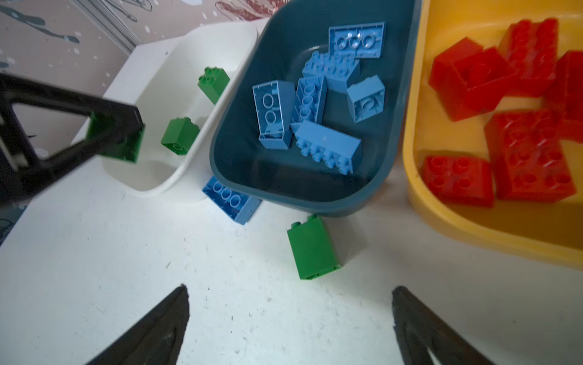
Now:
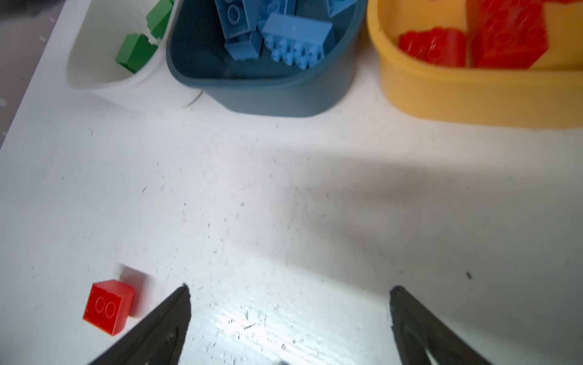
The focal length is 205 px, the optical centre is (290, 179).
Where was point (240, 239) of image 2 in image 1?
[265, 340]
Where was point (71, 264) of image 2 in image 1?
[80, 339]
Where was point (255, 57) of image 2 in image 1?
[285, 148]
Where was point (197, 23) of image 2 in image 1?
[238, 123]
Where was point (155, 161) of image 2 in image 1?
[182, 237]
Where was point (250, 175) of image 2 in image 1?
[277, 268]
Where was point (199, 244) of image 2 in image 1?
[221, 338]
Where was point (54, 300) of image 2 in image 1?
out of view
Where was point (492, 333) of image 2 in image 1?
out of view
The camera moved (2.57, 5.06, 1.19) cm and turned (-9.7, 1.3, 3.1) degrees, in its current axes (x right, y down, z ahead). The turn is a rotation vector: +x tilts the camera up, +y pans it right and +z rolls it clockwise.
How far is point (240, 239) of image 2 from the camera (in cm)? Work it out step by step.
Same point in image 1: (265, 340)
Lens distortion: small, but non-square pixels can throw off triangulation
Estimated depth: about 18.8 cm
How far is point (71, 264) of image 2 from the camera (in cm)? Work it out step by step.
Same point in image 1: (80, 339)
Lens distortion: small, but non-square pixels can throw off triangulation
Estimated depth: about 25.8 cm
